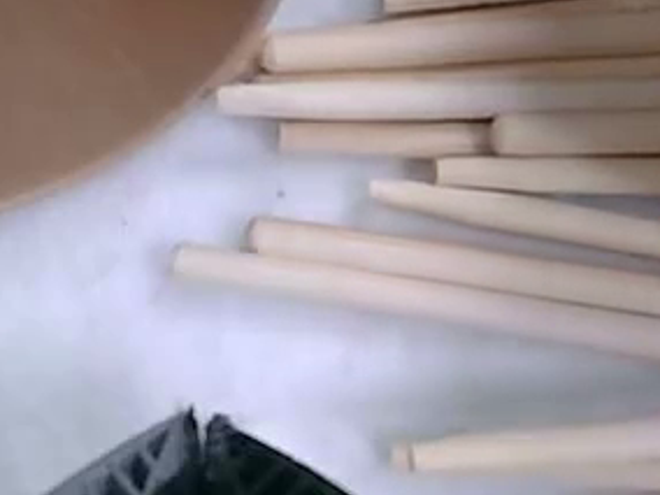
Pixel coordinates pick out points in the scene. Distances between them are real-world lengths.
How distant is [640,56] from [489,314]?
0.152ft

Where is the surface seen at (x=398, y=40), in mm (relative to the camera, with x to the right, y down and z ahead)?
(11, -32, 165)

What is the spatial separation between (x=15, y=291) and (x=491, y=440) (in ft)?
0.257

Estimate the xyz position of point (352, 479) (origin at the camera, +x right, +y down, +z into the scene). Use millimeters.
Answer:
(3, 35, 160)

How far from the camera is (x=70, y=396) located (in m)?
0.165

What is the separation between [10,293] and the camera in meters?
0.167

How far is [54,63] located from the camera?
0.159 meters

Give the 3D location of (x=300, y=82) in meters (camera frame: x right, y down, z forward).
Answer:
(-0.005, -0.026, 0.164)

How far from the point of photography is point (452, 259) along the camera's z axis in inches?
6.27

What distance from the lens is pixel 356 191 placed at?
16.9 centimetres

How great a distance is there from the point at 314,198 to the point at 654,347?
56 millimetres

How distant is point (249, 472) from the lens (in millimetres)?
119

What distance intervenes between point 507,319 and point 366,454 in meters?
0.030

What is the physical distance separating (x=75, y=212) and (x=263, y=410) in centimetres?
4.5

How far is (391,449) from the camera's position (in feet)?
0.525

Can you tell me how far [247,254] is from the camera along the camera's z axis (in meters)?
0.163

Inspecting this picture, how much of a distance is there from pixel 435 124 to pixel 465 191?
13mm

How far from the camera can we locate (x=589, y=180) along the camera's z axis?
0.534 feet
